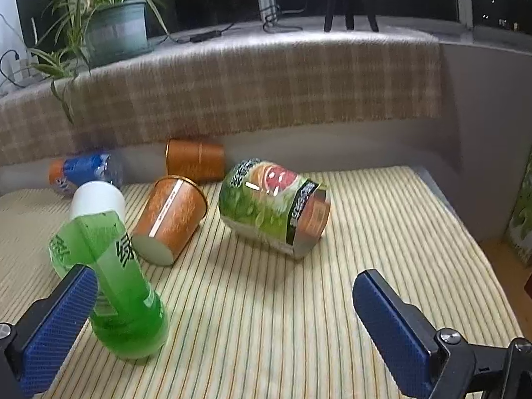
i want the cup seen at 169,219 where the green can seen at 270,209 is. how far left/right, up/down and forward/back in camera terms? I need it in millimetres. Right 101 mm, up 14 mm and back 32 mm.
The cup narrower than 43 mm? No.
